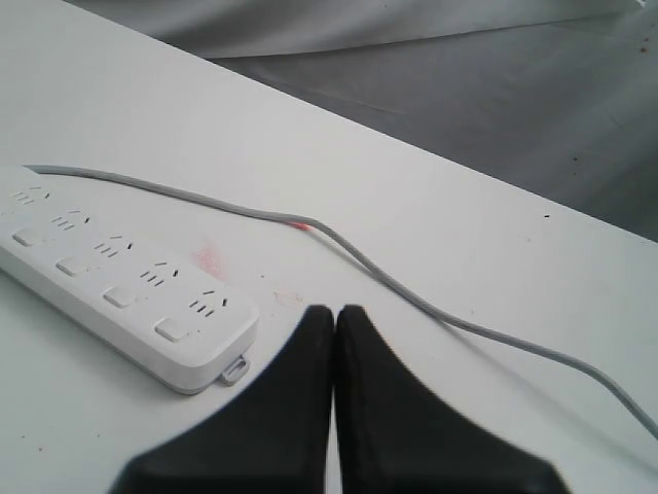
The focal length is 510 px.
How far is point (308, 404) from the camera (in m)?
0.073
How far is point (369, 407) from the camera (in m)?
0.073
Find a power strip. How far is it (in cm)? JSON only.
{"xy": [160, 311], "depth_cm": 30.9}
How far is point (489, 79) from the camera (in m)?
1.112
